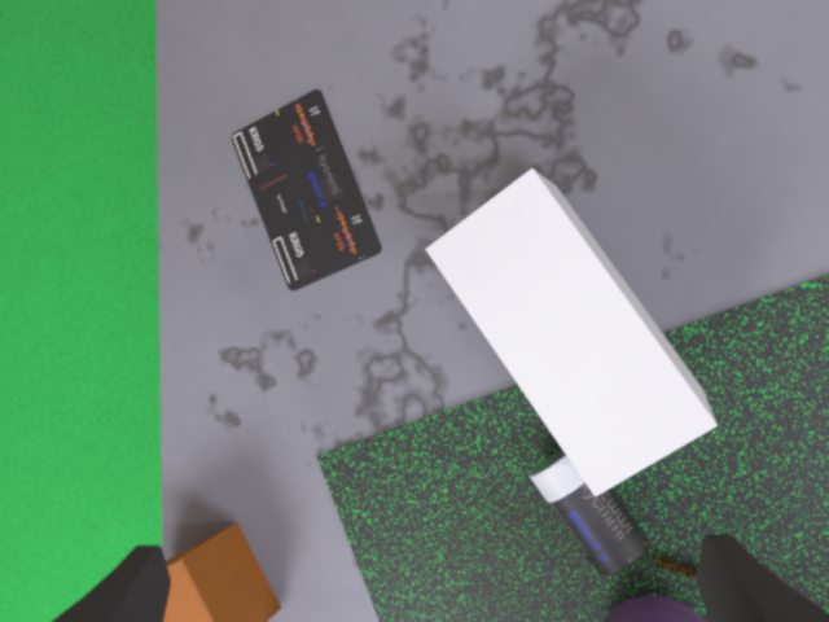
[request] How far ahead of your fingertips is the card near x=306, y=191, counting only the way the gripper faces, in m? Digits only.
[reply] 0.252
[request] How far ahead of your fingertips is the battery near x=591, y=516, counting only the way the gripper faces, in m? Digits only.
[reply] 0.129
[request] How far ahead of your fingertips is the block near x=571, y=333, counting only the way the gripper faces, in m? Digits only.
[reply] 0.130
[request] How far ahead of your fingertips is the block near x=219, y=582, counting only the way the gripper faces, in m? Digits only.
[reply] 0.149
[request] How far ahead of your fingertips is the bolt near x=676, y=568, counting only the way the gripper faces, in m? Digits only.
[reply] 0.124
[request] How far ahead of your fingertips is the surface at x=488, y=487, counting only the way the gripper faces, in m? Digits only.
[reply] 0.164
